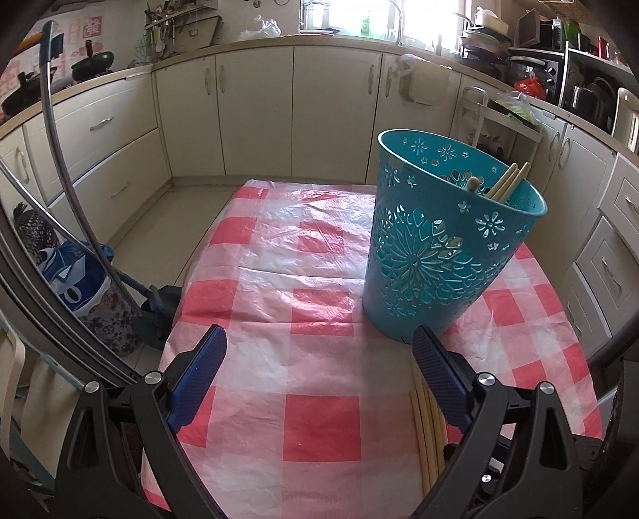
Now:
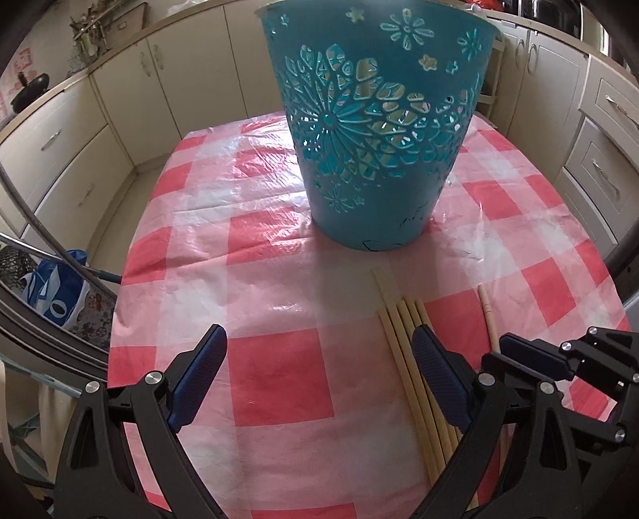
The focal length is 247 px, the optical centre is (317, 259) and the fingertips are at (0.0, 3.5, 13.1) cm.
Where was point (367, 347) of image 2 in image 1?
[395, 414]
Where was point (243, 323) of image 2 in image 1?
[302, 383]
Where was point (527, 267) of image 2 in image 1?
[518, 367]
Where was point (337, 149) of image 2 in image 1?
[411, 279]
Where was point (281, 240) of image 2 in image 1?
[337, 322]
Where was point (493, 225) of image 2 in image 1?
[499, 331]
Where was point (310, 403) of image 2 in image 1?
[345, 449]
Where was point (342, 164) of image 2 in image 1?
[409, 289]
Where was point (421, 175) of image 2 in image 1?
[459, 304]
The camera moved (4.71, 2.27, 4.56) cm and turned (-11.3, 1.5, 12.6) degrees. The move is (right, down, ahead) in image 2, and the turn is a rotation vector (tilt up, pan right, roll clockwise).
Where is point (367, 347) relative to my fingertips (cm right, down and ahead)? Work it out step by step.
In image 1: (395, 414)
Lens distortion: too large to triangulate
Depth by eye ≈ 13.6 cm
Right of the camera ≈ 2.9 cm
Down from the camera ≈ 5.1 cm
From the fingertips = (right, down, depth) - fingertips = (2.9, 5.1, 13.6) - (0.0, 3.5, 13.1) = (2.9, 1.6, 0.5) cm
Between the fingers? maybe
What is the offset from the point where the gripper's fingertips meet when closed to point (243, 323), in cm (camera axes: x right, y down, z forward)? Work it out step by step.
In image 1: (302, 383)
Lens distortion: small
With the camera's turn undone = (302, 383) rotated by (11.3, -1.5, -12.6) degrees = (317, 328)
Disparity in x = 317 - 243 = 74 px
Pixels from centre = 317 - 317 = 0 px
Depth = (focal length · move right - pixels from centre · move ahead) / disparity = (247 · 4.71 - 0 · 4.56) / 74 = (1163.37 - 0) / 74 = 1163.37 / 74 = 15.7 cm
Right of the camera ≈ -5.0 cm
Down from the camera ≈ 4.3 cm
From the fingertips = (right, down, depth) - fingertips = (-5.0, 4.3, 15.7) - (0.0, 3.5, 13.1) = (-5.0, 0.8, 2.6) cm
Between the fingers? no
